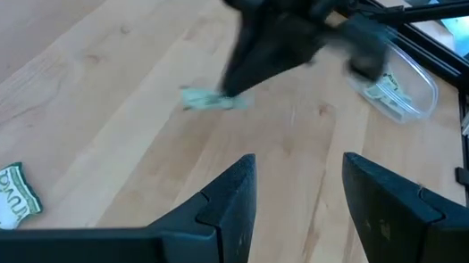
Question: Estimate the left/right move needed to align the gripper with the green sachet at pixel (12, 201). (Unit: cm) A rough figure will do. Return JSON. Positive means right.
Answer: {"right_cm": -21}

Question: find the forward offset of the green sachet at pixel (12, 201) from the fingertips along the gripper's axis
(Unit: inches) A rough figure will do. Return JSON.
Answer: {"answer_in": 3}

